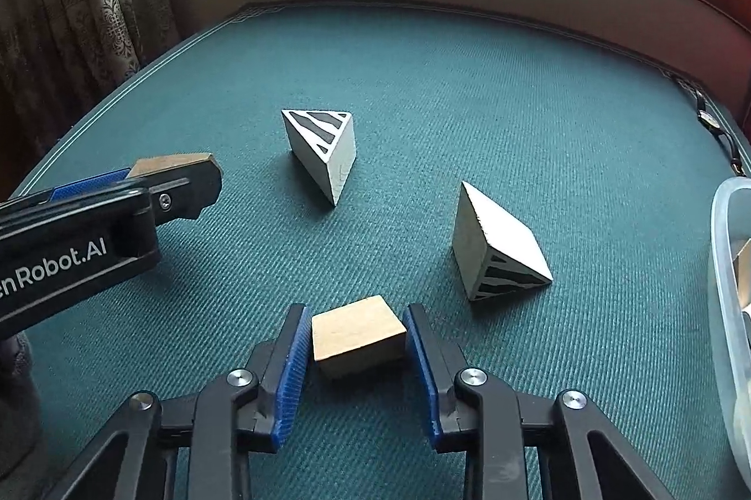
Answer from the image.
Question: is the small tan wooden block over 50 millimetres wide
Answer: no

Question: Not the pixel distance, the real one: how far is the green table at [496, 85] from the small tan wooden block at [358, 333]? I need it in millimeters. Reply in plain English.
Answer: I get 228 millimetres.

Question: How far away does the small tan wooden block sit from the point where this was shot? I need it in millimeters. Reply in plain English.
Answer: Somewhere near 111 millimetres.

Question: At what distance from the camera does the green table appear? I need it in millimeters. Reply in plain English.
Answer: 244 millimetres or so.

